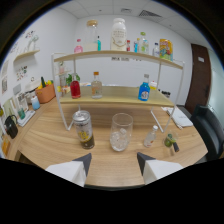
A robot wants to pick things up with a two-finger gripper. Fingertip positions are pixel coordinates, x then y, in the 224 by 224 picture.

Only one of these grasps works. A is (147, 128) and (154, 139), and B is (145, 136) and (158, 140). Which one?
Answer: A

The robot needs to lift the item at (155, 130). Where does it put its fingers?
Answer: [[144, 132], [159, 135]]

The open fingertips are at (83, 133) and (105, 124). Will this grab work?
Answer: No

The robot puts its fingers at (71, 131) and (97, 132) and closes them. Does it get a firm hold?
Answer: No

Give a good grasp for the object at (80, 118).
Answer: [[71, 125], [94, 120]]

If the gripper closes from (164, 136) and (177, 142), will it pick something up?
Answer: Yes

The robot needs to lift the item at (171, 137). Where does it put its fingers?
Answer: [[163, 137], [177, 142]]

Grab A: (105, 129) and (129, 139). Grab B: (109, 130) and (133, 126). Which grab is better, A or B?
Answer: B

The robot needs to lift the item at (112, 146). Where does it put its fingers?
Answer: [[108, 125], [135, 128]]

